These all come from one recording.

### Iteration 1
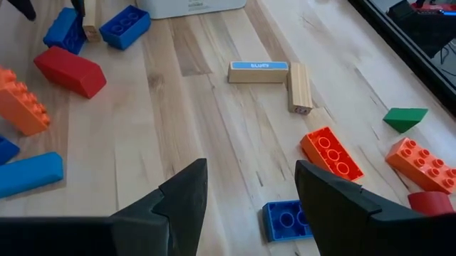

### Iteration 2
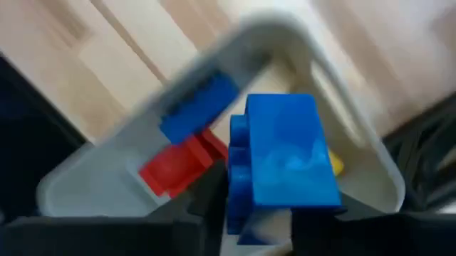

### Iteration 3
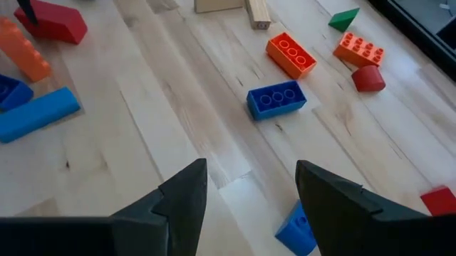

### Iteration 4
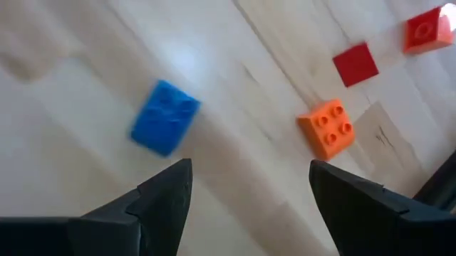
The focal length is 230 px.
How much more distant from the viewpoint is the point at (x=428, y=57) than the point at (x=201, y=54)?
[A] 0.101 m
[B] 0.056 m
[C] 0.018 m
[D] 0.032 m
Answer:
B
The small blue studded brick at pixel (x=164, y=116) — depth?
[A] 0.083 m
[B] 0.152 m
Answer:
B
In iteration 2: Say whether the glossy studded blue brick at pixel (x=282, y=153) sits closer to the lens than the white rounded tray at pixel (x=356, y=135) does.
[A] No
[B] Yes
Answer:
B
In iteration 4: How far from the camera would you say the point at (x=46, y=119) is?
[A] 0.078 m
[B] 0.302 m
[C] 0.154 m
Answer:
C
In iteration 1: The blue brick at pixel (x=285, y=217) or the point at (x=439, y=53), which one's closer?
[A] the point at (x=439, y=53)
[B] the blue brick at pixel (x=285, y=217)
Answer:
B
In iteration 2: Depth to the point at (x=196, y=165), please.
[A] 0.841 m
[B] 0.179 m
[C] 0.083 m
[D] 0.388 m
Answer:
B
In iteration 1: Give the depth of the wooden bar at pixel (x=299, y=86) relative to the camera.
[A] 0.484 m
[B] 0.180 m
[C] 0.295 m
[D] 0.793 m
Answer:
C
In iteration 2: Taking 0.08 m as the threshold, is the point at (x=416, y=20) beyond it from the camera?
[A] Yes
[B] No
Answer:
A
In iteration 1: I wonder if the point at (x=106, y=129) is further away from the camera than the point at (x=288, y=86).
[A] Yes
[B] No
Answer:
B
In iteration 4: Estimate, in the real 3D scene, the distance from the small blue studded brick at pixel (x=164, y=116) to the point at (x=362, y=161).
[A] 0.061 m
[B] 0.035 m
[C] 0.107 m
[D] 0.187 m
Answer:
D
